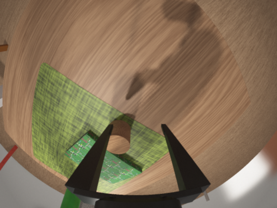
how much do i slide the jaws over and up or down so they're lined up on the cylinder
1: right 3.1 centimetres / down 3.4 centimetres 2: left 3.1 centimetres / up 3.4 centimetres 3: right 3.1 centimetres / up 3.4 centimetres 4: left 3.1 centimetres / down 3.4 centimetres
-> 4
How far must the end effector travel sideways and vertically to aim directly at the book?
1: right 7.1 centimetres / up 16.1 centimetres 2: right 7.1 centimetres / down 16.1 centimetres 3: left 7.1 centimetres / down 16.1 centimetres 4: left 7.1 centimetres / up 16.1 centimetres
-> 3
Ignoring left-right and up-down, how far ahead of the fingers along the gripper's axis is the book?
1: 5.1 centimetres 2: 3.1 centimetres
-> 1
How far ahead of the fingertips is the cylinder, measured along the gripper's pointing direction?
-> 1.1 centimetres
